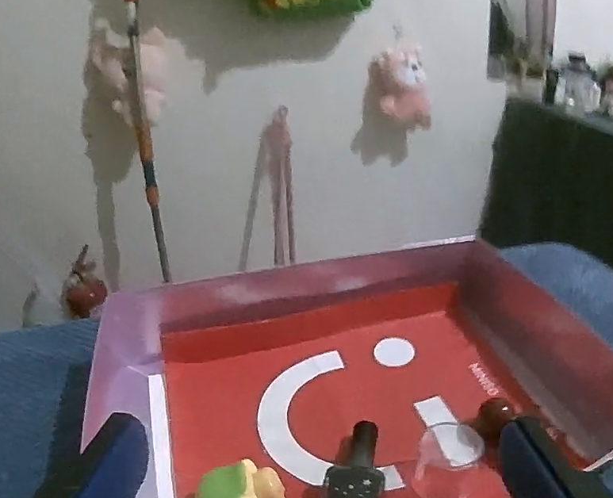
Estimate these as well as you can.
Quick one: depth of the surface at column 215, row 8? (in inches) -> roughly 46.5 in
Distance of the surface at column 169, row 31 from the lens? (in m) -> roughly 1.174 m
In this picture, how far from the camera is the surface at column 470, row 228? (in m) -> roughly 1.715 m
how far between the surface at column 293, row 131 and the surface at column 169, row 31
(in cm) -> roughly 45.7 cm
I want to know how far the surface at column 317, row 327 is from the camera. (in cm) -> roughly 39.2 cm
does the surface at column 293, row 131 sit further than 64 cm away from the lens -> yes
